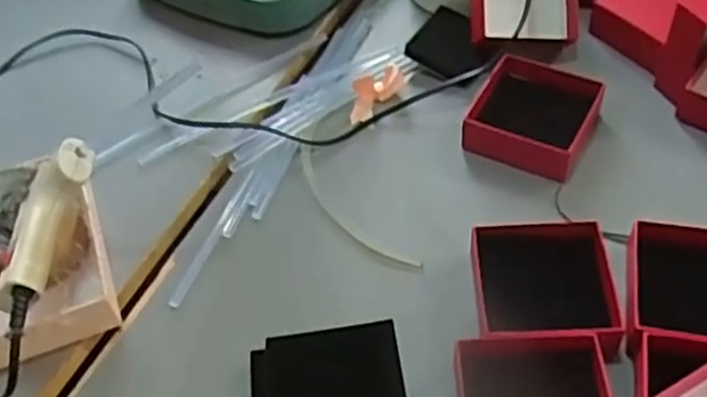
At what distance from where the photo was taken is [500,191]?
59.4cm

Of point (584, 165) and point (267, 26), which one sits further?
point (267, 26)

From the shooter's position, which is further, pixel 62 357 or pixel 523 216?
pixel 523 216

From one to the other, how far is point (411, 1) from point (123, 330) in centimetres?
43.2

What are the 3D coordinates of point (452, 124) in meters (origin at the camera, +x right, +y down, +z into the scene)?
(0.085, -0.063, 0.646)

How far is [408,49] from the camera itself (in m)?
0.681

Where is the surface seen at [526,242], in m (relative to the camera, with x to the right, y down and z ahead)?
(0.120, 0.030, 0.522)

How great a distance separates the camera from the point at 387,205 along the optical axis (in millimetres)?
594

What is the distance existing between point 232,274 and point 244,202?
0.067m

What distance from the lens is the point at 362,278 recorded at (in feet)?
1.808

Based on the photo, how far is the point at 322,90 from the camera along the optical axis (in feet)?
2.237

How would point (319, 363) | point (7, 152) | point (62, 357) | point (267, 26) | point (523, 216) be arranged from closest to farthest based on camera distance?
point (319, 363) → point (62, 357) → point (523, 216) → point (7, 152) → point (267, 26)

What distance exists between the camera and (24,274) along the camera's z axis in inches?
17.71

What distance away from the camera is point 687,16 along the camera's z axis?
585mm

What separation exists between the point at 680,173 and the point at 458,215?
0.174 metres

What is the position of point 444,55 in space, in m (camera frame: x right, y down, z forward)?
(0.080, -0.127, 0.669)

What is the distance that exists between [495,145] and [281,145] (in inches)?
6.98

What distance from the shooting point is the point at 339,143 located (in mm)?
641

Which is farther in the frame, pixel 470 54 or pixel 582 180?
pixel 470 54

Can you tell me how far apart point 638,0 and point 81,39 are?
529mm

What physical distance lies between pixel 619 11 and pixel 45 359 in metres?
0.543

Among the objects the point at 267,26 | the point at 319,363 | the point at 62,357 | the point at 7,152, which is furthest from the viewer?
the point at 267,26

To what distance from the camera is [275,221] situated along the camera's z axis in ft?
1.940
